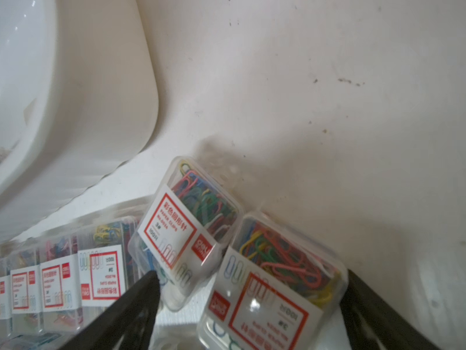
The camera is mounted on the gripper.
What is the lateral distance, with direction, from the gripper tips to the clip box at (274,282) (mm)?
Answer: 12mm to the right.
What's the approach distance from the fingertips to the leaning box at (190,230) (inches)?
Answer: Roughly 0.6in.
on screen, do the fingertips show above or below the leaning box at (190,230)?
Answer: Below.
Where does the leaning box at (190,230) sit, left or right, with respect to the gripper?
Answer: Left.
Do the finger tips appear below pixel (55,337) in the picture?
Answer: No.
